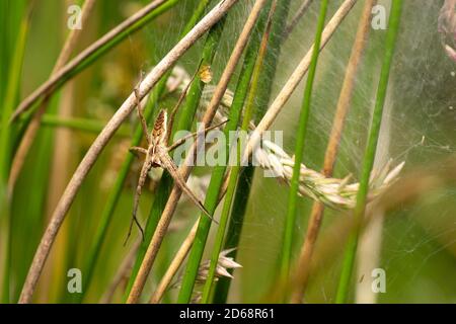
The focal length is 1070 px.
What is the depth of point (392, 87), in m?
0.235
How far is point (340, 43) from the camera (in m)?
0.233
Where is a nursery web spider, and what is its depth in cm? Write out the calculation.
Location: (161, 153)
Edge pixels: (143, 238), (200, 64)
Span in the image = √((200 − 143)² + (238 − 64)²) = 183 px
Real span ≈ 3.7 cm
Depth = focal length × real span / span in the image = 1070 × 3.7 / 183 = 21.6 cm
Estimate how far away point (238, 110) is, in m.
0.210
